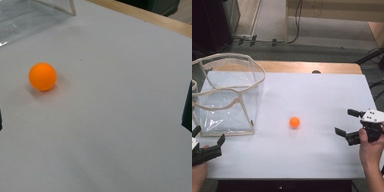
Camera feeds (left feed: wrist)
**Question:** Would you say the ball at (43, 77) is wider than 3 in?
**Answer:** No.

